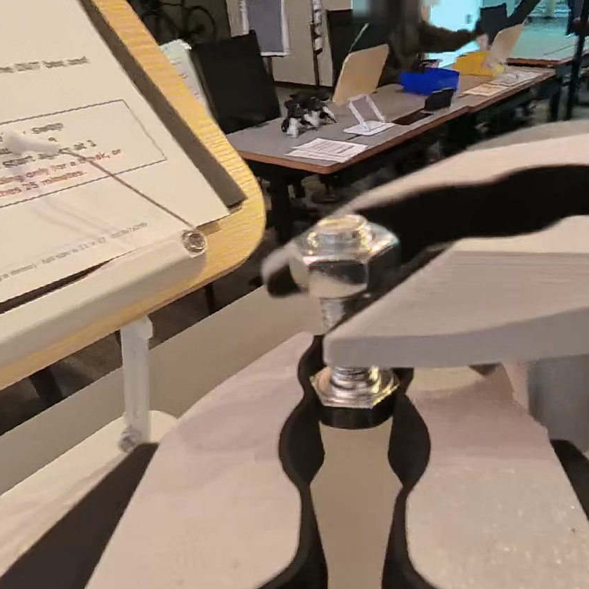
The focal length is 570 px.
1. Can you tell how far the spot at pixel (505, 183) is from the camera?
A: 5 inches
B: 3 inches
C: 8 inches
A
2. distance from camera to the spot at pixel (124, 508)?
A: 5 inches
B: 3 inches
C: 2 inches
B
3. If I'm looking through this camera, how far away is the spot at pixel (330, 402)?
A: 2 inches
B: 4 inches
B
4. What is the depth value of the spot at pixel (361, 90)?
A: 186 inches
B: 518 inches
C: 310 inches
D: 111 inches
D
5. Depth estimate for the spot at pixel (86, 20), please.
A: 14 inches
B: 8 inches
A
6. Is the separation between the spot at pixel (587, 548) and the camera under 2 inches?
A: No
B: Yes
A
7. Please give distance of the spot at pixel (361, 90) from the spot at pixel (330, 402).
A: 39 inches
B: 114 inches
C: 67 inches
B
